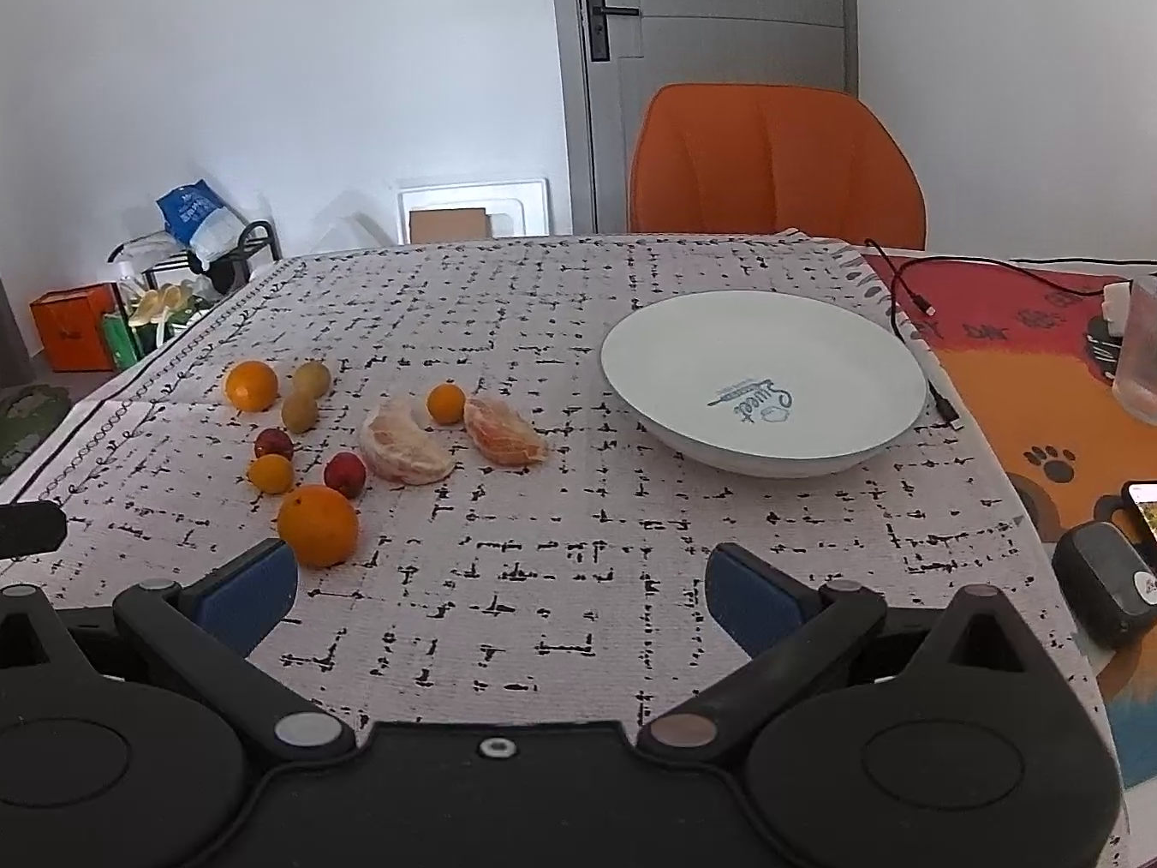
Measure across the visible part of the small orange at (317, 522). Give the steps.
Actual size ≈ 4.2 cm
Edge pixels: (294, 491), (345, 560)
Apparent size = √((345 − 294)² + (560 − 491)²) = 86 px
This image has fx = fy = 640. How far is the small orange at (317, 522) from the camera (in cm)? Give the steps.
Distance from the camera = focal length × actual size ÷ apparent size = 640 × 4.2 ÷ 86 = 31.3 cm
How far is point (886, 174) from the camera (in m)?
0.795
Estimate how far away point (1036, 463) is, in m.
0.300
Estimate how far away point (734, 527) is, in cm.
29.7
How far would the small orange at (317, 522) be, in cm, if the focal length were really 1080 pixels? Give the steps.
Distance from the camera = focal length × actual size ÷ apparent size = 1080 × 4.2 ÷ 86 = 52.7 cm
